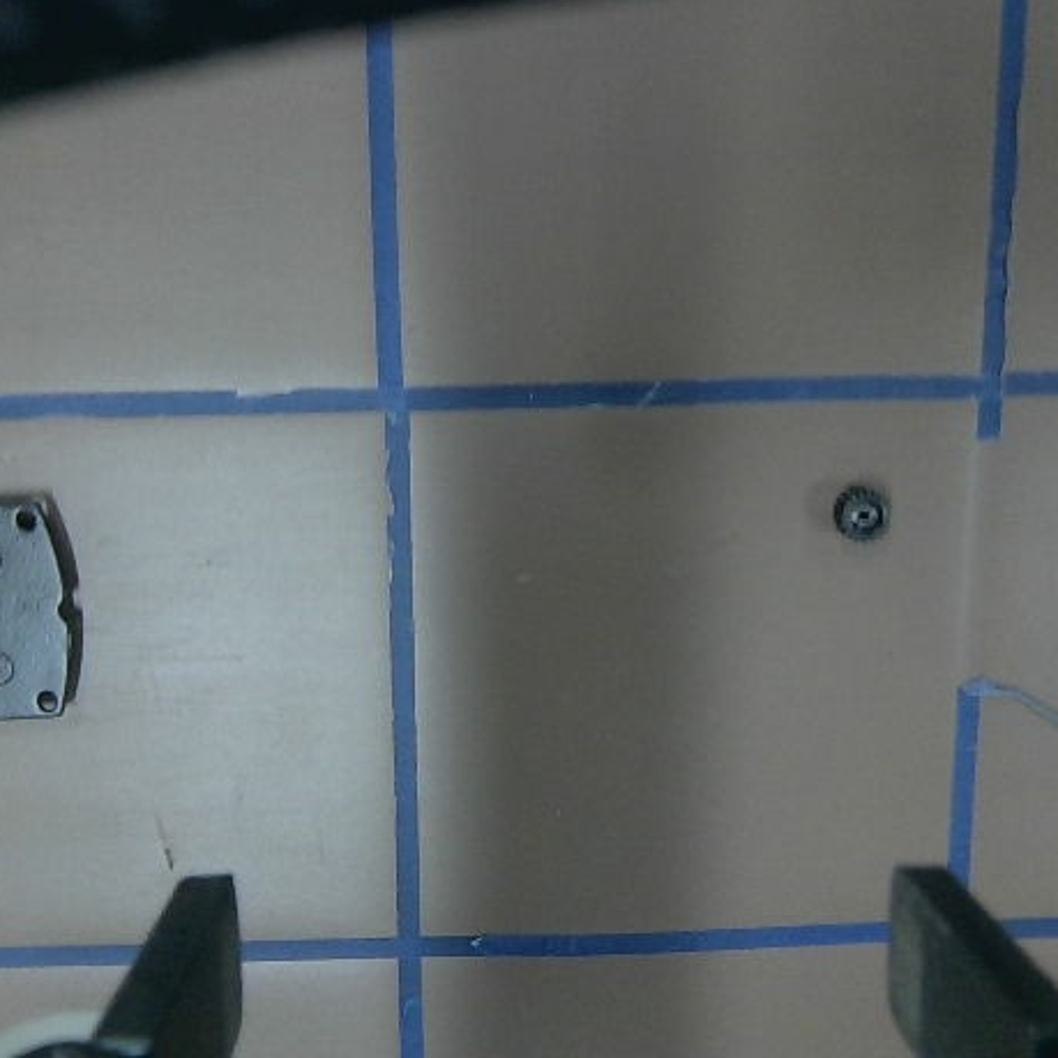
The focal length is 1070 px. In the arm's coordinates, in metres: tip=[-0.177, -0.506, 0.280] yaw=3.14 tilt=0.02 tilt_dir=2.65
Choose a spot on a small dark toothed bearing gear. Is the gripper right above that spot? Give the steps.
Small dark toothed bearing gear: at (860, 510)
Going straight down, the gripper lands at: (494, 561)
Offset right in the image ≈ 0.151 m
Offset up in the image ≈ 0.019 m
Image right, in the arm's axes = (cos(yaw), sin(yaw)) = (cos(3.14), sin(3.14)) = (-1.000, 0.002)
Image up, in the arm's axes = (-sin(yaw), cos(yaw)) = (-0.002, -1.000)
Move = offset right · image right + offset up · image up = 0.151 · (-1.000, 0.002) + 0.019 · (-0.002, -1.000) = (-0.151, -0.019) m
Goal = tip + move = (-0.177, -0.506) + (-0.151, -0.019) = (-0.328, -0.525) m
Distance to move = √((-0.151)² + (-0.019)²) = 0.152 m
Lined up (within 0.02 m)? 0.152 ≥ 0.02, so no
